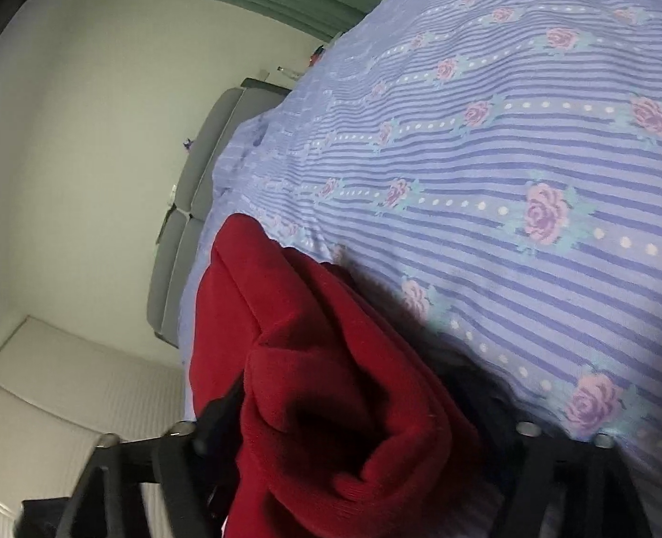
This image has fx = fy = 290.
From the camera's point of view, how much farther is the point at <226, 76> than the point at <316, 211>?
Roughly 1.41 m

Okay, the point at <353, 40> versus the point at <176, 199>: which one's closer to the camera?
The point at <353, 40>

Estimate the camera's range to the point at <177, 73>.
Roughly 1.50 m

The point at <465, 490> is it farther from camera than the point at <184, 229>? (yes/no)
No

